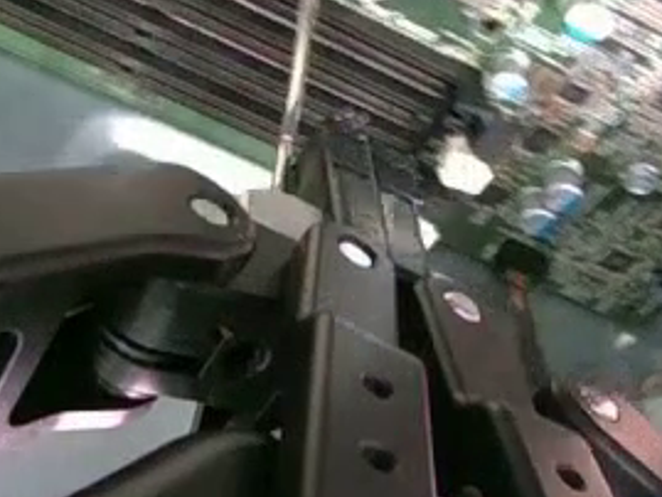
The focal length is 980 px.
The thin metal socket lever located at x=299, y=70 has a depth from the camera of 20 cm.
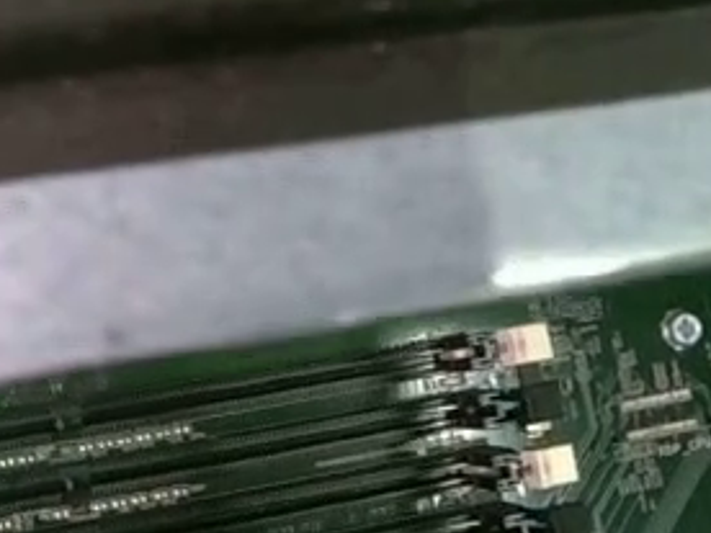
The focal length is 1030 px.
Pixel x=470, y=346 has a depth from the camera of 19 cm.
